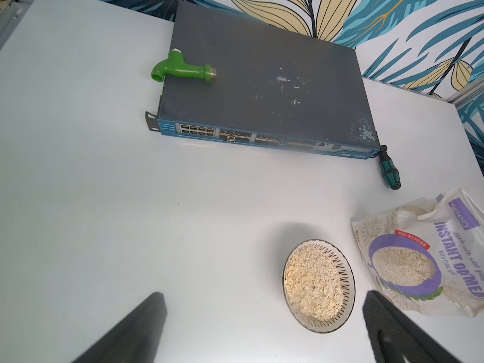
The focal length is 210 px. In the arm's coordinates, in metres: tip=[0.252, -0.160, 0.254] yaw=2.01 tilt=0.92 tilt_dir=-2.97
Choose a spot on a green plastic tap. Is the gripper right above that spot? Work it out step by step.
Green plastic tap: pixel (173, 66)
Where the gripper would land: (212, 284)
Gap right in the picture ≈ -0.099 m
Gap up in the picture ≈ 0.315 m
Picture right, in the arm's axes = (cos(yaw), sin(yaw)) = (cos(2.01), sin(2.01)) = (-0.425, 0.905)
Picture up, in the arm's axes = (-sin(yaw), cos(yaw)) = (-0.905, -0.425)
Move = gap right · picture right + gap up · picture up = -0.099 · (-0.425, 0.905) + 0.315 · (-0.905, -0.425) = (-0.243, -0.223) m
Target = tip + move = (0.252, -0.160) + (-0.243, -0.223) = (0.009, -0.383) m
Distance to move = √((-0.243)² + (-0.223)²) = 0.330 m
Lined up (within 0.02 m)? 0.330 ≥ 0.02, so no
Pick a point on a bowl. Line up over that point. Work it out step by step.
Bowl: pixel (328, 326)
Where the gripper would land: (212, 284)
Gap right in the picture ≈ 0.156 m
Gap up in the picture ≈ -0.051 m
Picture right, in the arm's axes = (cos(yaw), sin(yaw)) = (cos(2.01), sin(2.01)) = (-0.425, 0.905)
Picture up, in the arm's axes = (-sin(yaw), cos(yaw)) = (-0.905, -0.425)
Move = gap right · picture right + gap up · picture up = 0.156 · (-0.425, 0.905) + (-0.051) · (-0.905, -0.425) = (-0.020, 0.163) m
Target = tip + move = (0.252, -0.160) + (-0.020, 0.163) = (0.232, 0.003) m
Distance to move = √((-0.020)² + 0.163²) = 0.164 m
Lined up to begin with (within 0.02 m)? 0.164 ≥ 0.02, so no
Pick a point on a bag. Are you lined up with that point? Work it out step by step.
Bag: pixel (434, 249)
Where the gripper would land: (212, 284)
Gap right in the picture ≈ 0.272 m
Gap up in the picture ≈ 0.038 m
Picture right, in the arm's axes = (cos(yaw), sin(yaw)) = (cos(2.01), sin(2.01)) = (-0.425, 0.905)
Picture up, in the arm's axes = (-sin(yaw), cos(yaw)) = (-0.905, -0.425)
Move = gap right · picture right + gap up · picture up = 0.272 · (-0.425, 0.905) + 0.038 · (-0.905, -0.425) = (-0.150, 0.230) m
Target = tip + move = (0.252, -0.160) + (-0.150, 0.230) = (0.102, 0.070) m
Distance to move = √((-0.150)² + 0.230²) = 0.275 m
Lined up (within 0.02 m)? 0.275 ≥ 0.02, so no
